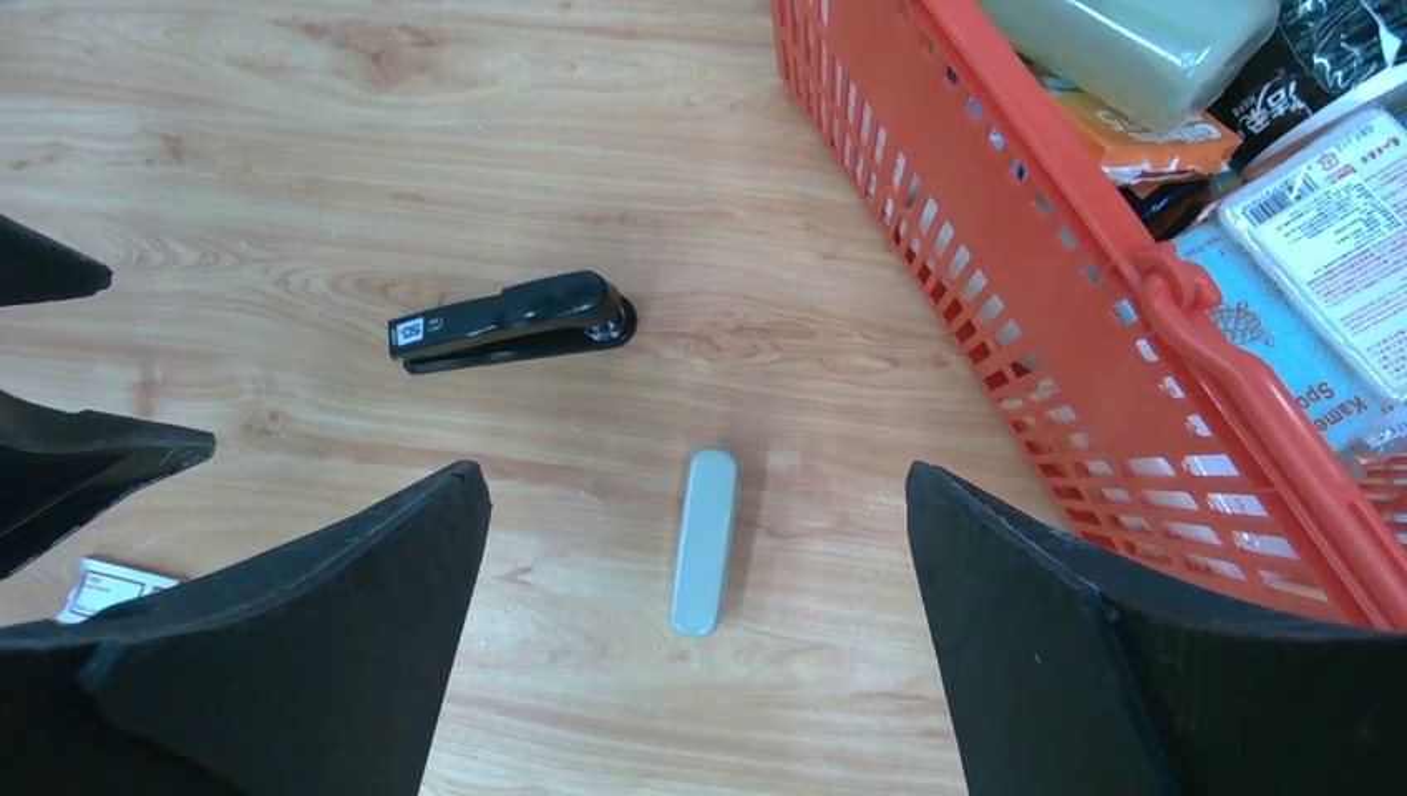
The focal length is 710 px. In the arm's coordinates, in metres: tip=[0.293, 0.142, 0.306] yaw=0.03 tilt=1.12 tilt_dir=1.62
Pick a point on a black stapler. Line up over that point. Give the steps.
Black stapler: pixel (559, 315)
Where the gripper would land: (714, 534)
Offset right in the image: about -0.087 m
Offset up in the image: about 0.123 m
Image right, in the arm's axes = (cos(yaw), sin(yaw)) = (cos(0.03), sin(0.03)) = (1.000, 0.030)
Image up, in the arm's axes = (-sin(yaw), cos(yaw)) = (-0.030, 1.000)
Move = offset right * image right + offset up * image up = -0.087 * (1.000, 0.030) + 0.123 * (-0.030, 1.000) = (-0.091, 0.120) m
New position = tip + move = (0.293, 0.142) + (-0.091, 0.120) = (0.202, 0.262) m
Length of the move = sqrt((-0.091)^2 + 0.120^2) = 0.151 m
Lined up to begin with (within 0.02 m)? 0.151 >= 0.02, so no
